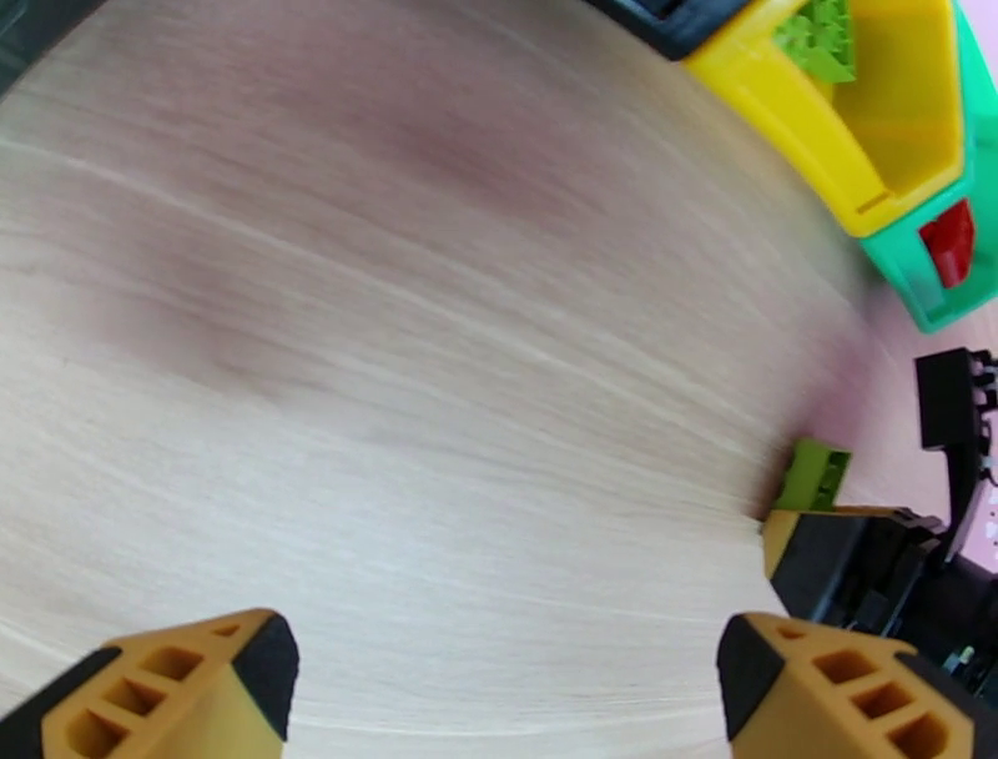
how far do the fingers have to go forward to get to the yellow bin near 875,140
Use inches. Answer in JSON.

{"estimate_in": 5.6}

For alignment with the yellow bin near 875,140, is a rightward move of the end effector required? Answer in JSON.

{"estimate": true}

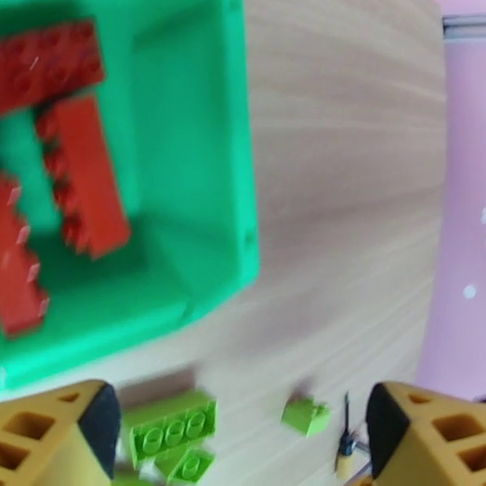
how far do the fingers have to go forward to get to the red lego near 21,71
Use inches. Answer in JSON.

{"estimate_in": 3.3}

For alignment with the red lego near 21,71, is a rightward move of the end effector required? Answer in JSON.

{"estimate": false}

